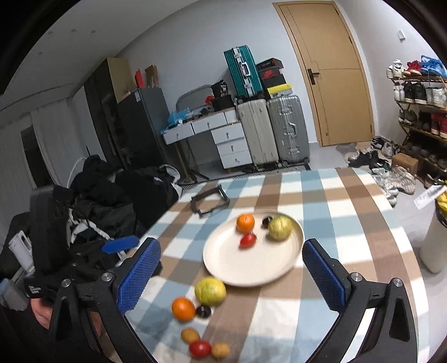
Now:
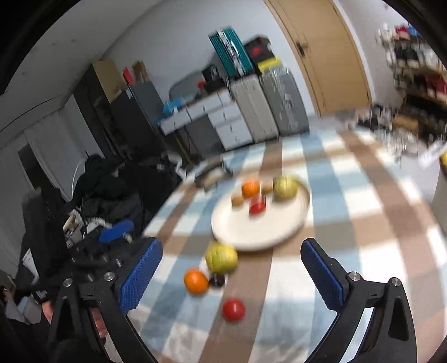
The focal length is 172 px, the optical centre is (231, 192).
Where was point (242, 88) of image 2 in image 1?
[248, 109]
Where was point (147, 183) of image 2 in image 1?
[142, 194]
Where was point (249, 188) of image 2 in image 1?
[244, 221]
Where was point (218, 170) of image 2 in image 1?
[214, 194]
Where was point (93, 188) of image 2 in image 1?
[88, 190]
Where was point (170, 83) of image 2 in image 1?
[179, 94]
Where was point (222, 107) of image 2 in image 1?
[226, 126]
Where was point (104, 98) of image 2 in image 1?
[113, 96]
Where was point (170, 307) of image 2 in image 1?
[155, 329]
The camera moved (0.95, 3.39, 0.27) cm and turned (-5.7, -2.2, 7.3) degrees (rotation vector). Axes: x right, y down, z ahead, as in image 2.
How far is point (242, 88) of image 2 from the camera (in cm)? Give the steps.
Same point in image 1: (248, 109)
Lens distortion: too large to triangulate
Depth ≈ 181.1 cm
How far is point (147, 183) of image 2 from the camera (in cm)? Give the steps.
Same point in image 1: (142, 194)
Lens distortion: too large to triangulate
Depth ≈ 89.1 cm
